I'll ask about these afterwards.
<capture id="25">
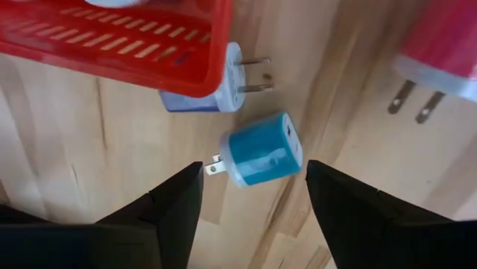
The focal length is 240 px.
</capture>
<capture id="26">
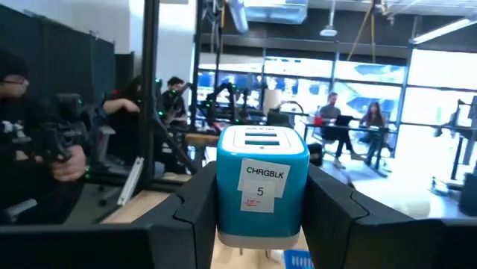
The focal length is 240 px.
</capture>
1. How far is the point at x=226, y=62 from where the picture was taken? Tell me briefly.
Somewhere near 436.7 centimeters.
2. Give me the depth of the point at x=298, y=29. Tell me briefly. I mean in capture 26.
415.5 centimeters from the camera.
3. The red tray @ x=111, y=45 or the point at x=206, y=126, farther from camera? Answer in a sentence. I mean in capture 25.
The point at x=206, y=126 is the more distant one.
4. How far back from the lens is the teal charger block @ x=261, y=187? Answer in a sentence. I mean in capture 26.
It's roughly 8.6 centimeters from the lens.
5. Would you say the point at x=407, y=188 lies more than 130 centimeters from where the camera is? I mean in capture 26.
no
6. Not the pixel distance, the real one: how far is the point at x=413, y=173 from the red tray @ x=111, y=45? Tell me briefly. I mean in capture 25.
Just about 17.0 centimeters.
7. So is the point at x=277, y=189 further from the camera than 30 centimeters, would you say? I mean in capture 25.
no
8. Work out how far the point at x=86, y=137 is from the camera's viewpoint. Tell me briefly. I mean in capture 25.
19.2 centimeters or so.
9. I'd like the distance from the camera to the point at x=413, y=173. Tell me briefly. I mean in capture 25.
13.8 centimeters or so.
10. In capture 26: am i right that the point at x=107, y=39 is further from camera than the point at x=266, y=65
no
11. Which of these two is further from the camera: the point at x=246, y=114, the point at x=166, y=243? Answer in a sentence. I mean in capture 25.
It's the point at x=246, y=114.
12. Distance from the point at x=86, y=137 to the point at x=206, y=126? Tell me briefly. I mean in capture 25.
roughly 10.6 centimeters
